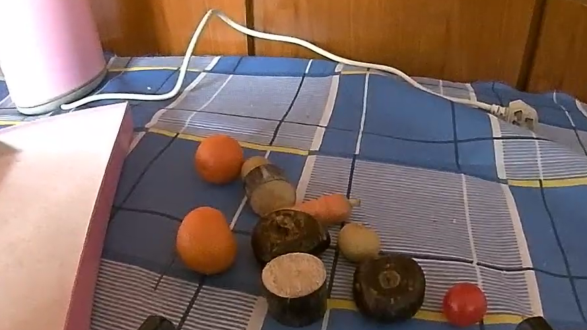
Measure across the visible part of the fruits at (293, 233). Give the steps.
Physical size ≈ 4.7 cm
Edges: (251, 242), (325, 227)
Size in pixels = sqrt((325 - 251)^2 + (242 - 227)^2) = 76 px
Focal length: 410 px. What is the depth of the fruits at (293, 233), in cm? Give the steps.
Depth = focal length * physical size / size in pixels = 410 * 4.7 / 76 = 25.4 cm
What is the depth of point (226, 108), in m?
0.403
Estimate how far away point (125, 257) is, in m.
0.238
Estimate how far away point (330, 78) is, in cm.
45.4
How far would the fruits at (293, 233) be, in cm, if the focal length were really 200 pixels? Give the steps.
Depth = focal length * physical size / size in pixels = 200 * 4.7 / 76 = 12.4 cm
